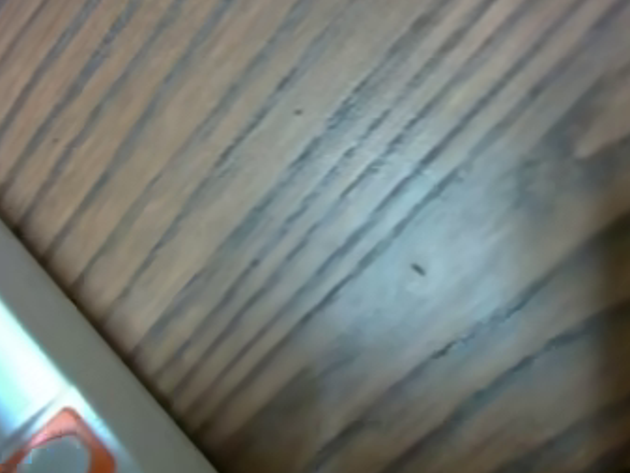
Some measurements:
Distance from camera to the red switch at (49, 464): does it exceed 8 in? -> No
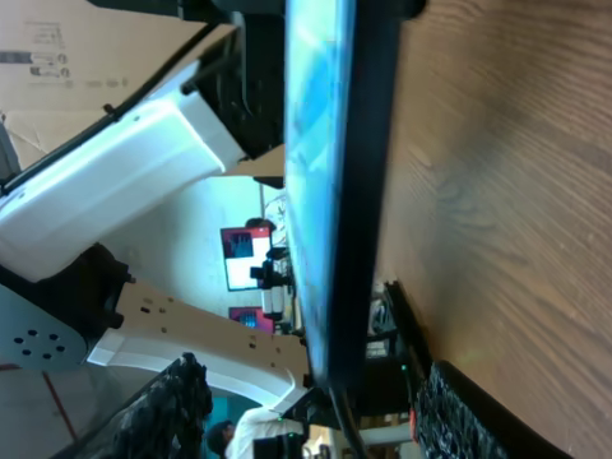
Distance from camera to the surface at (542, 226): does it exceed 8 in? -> Yes
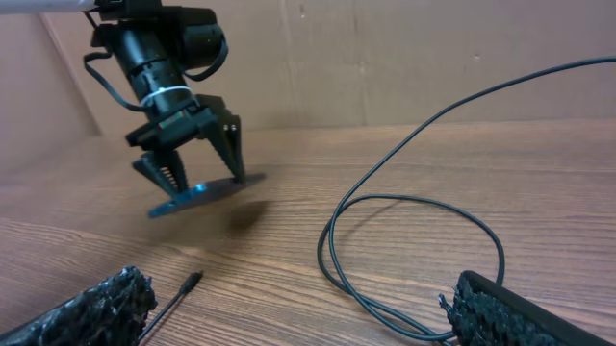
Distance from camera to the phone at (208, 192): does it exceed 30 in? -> No
